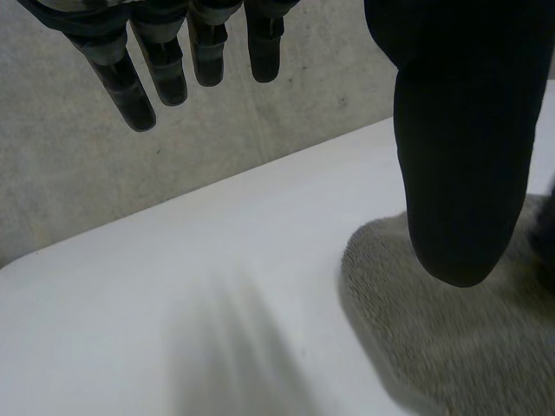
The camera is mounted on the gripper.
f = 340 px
1. How far off is point (121, 248) from point (74, 244)?
1: 4.6 centimeters
2: 6.7 centimeters
3: 9.9 centimeters
4: 14.6 centimeters
4: 14.6 centimeters
2. How far away does point (377, 124) sit from the point where this was shot?
1: 81.7 centimeters
2: 48.9 centimeters
1: 81.7 centimeters
3. Between point (388, 68) and point (51, 298), which is further from where the shot was taken?
1: point (51, 298)
2: point (388, 68)
2: point (388, 68)
4. Tell me the distance from the camera to point (74, 244).
1: 128.0 centimeters
2: 63.0 centimeters
2: 63.0 centimeters
5. Point (323, 63) or point (29, 42), which one's closer?
1: point (323, 63)
2: point (29, 42)
2: point (29, 42)
6. How far away from the viewer does point (121, 248) sit?
1: 115.1 centimeters
2: 55.4 centimeters
3: 238.9 centimeters
2: 55.4 centimeters
